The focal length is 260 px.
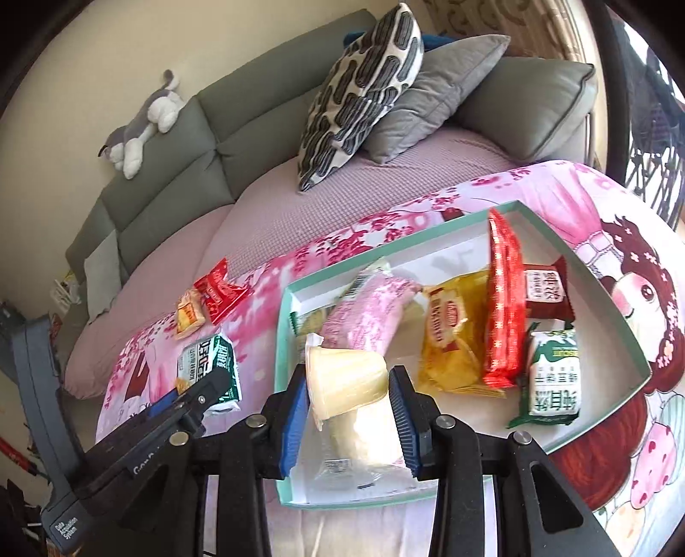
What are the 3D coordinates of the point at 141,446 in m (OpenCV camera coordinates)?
(-0.089, 0.062, 0.075)

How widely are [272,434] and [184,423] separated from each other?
68mm

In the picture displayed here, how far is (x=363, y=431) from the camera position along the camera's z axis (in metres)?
0.125

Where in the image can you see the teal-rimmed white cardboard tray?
(433, 226)

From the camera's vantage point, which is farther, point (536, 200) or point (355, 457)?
point (536, 200)

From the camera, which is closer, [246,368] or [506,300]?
[506,300]

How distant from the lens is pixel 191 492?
1.87 inches

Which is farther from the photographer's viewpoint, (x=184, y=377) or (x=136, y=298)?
(x=136, y=298)

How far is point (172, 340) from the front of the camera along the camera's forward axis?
1.283ft

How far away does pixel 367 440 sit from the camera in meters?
0.125

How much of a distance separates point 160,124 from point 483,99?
3.711 feet

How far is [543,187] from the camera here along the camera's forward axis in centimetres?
26.1

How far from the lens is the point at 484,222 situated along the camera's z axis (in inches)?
9.99

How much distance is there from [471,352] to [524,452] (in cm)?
10.3

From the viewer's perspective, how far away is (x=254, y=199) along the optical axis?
0.636 meters

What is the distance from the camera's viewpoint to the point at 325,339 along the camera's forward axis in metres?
0.185

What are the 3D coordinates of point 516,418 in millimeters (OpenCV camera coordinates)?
(114, 78, 139)

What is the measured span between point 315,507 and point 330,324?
5.31 inches
